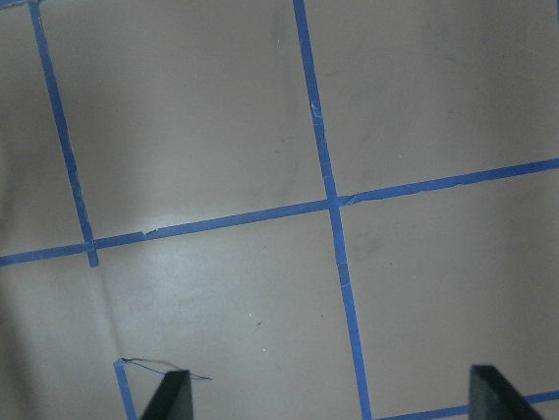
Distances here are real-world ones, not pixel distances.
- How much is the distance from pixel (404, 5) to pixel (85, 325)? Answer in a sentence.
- The straight-line distance between pixel (404, 5) and pixel (85, 325) is 17.4 in.
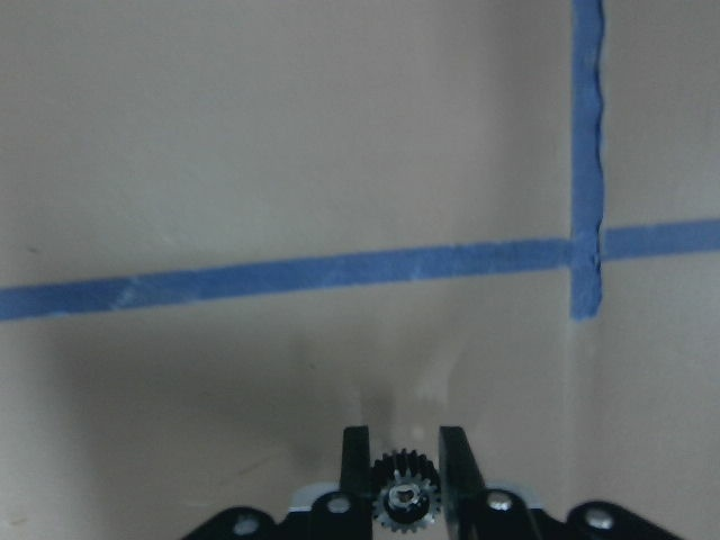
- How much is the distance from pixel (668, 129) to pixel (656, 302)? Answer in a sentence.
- The straight-line distance between pixel (668, 129) and pixel (656, 302) is 2.3 in.
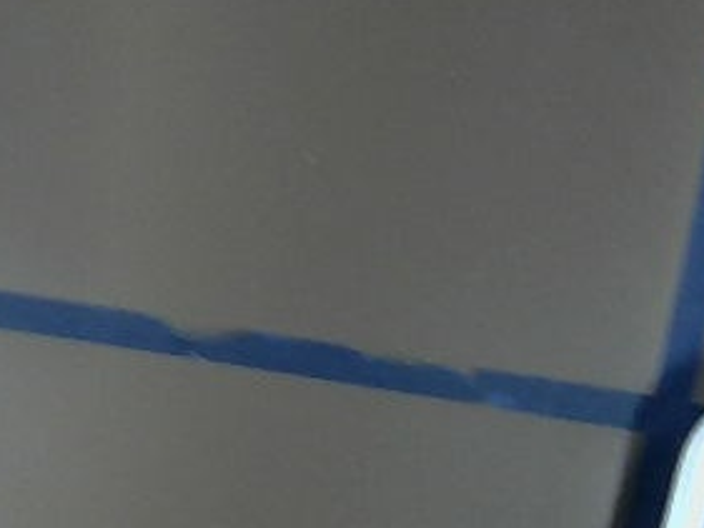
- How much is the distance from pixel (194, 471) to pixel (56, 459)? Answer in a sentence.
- The straight-line distance between pixel (194, 471) and pixel (56, 459) is 1.5 in.
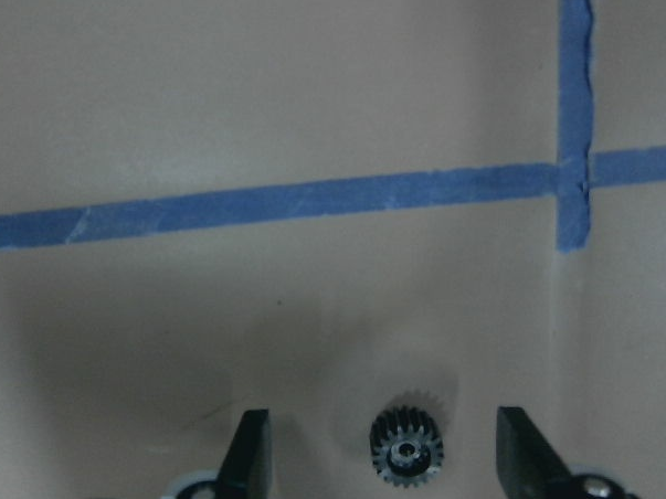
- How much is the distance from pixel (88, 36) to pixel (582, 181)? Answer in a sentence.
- The straight-line distance between pixel (88, 36) and pixel (582, 181) is 5.4 in.
